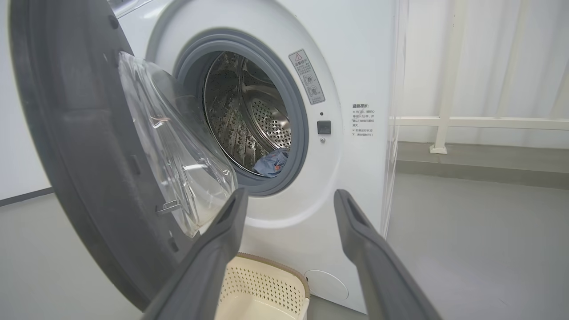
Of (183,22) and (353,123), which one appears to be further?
(183,22)

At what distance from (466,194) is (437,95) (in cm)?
51.7

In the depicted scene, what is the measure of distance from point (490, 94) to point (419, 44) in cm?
39.8

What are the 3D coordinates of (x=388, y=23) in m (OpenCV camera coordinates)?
(0.123, -0.177, 0.245)

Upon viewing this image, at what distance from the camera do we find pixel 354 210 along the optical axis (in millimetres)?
92

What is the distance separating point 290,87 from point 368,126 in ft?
0.455

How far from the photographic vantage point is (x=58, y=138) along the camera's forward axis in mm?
133

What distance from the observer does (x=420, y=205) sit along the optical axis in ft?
2.838

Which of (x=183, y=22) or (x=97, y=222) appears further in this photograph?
(x=183, y=22)

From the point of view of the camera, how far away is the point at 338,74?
294 mm

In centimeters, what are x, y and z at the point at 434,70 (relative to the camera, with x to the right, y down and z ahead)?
(74.7, -52.0, 103.4)

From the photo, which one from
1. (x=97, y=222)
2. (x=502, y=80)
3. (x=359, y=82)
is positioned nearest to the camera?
(x=97, y=222)

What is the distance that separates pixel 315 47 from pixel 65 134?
0.296m

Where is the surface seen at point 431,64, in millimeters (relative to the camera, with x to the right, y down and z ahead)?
(728, -549, 1032)

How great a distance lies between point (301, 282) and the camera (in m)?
0.481

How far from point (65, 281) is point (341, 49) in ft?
3.696

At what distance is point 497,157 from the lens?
0.963 metres

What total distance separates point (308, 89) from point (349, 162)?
132mm

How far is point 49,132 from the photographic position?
13.0 cm

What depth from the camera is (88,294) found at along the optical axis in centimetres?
69.7

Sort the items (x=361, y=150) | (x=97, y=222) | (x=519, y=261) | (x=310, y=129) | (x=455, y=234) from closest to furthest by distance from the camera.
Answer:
1. (x=97, y=222)
2. (x=361, y=150)
3. (x=310, y=129)
4. (x=519, y=261)
5. (x=455, y=234)

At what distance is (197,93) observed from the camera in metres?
0.525

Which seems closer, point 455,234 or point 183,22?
point 183,22
